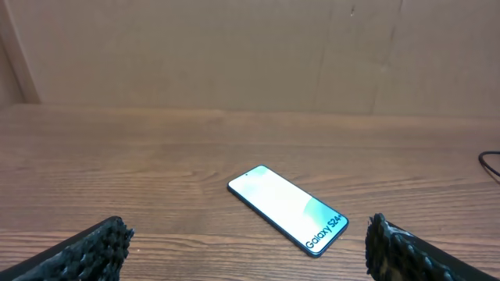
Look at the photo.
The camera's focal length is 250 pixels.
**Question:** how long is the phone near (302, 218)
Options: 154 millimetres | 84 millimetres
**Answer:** 154 millimetres

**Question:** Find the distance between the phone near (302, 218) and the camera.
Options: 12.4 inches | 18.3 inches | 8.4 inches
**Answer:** 12.4 inches

